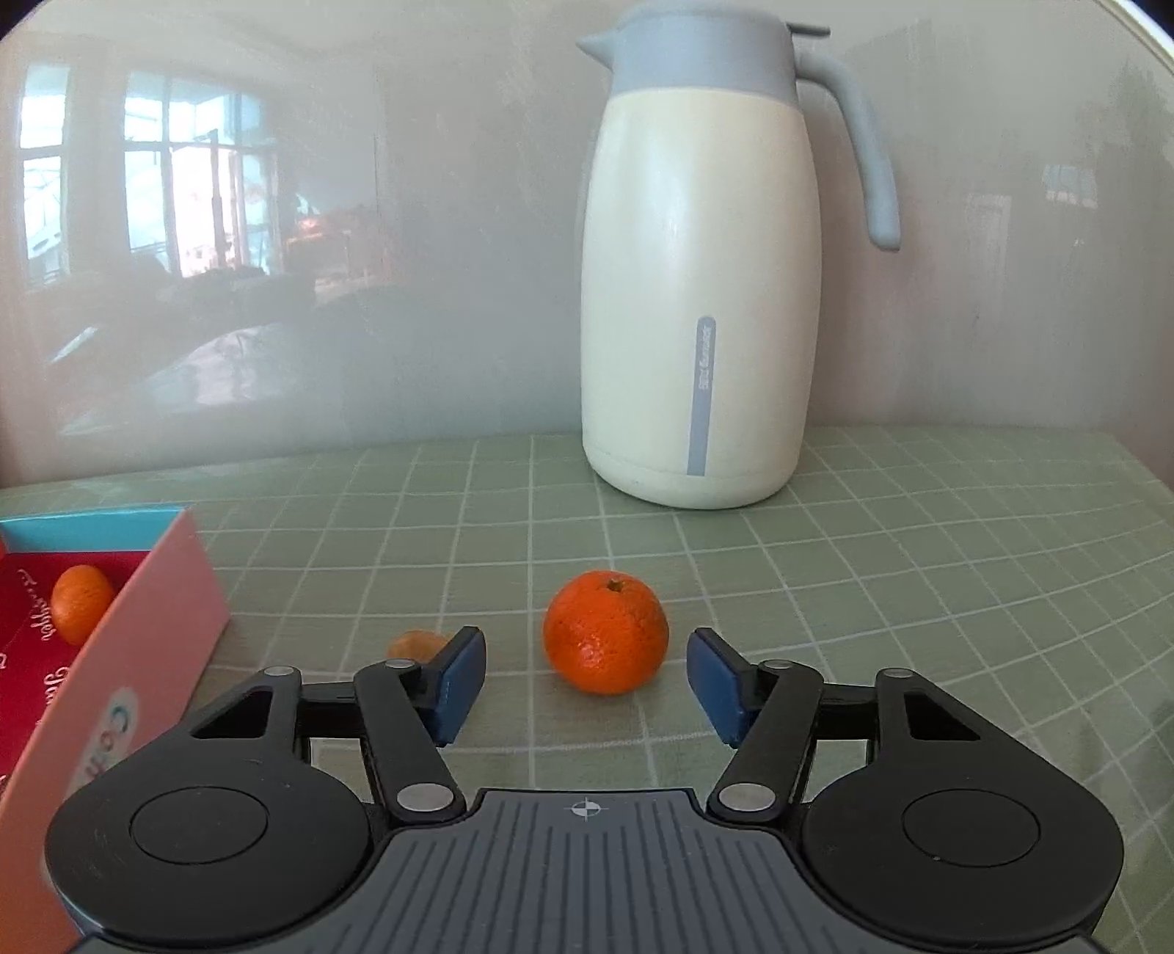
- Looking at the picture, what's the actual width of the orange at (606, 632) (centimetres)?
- 4.2 centimetres
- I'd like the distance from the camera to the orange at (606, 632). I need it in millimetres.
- 168 millimetres
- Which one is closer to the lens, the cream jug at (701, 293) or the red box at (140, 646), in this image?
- the red box
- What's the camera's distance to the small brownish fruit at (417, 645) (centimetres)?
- 16.9 centimetres
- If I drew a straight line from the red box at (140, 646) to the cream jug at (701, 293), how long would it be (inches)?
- 10.5 inches
